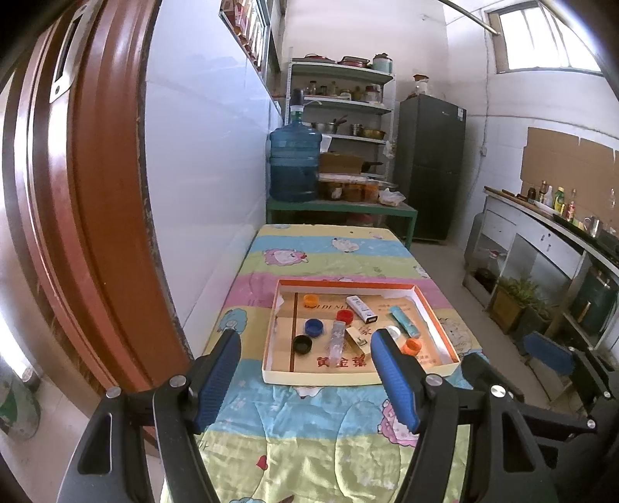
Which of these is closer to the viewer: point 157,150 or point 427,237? point 157,150
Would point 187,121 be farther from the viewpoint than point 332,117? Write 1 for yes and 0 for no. 0
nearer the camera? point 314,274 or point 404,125 point 314,274
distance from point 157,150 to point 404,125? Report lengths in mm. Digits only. 2350
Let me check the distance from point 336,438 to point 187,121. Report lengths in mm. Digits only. 445
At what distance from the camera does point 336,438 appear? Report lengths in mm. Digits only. 233
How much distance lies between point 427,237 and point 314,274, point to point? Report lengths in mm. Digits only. 2100
